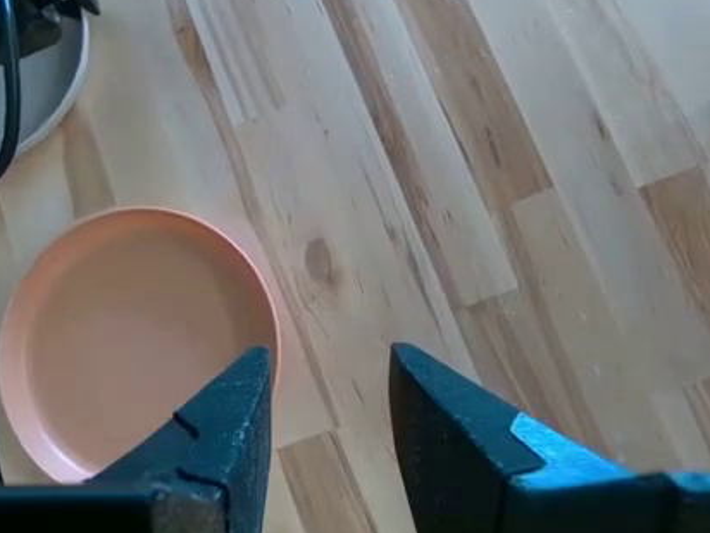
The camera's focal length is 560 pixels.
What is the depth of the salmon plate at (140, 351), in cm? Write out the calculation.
Actual span ≈ 18.6 cm
Edge pixels: (2, 403), (240, 247)
Span in pixels = √((240 − 2)² + (403 − 247)²) = 285 px
Depth = focal length × actual span ÷ span in pixels = 560 × 18.6 ÷ 285 = 36.5 cm
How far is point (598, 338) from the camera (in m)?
0.334
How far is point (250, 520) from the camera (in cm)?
7.4
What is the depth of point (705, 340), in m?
0.325
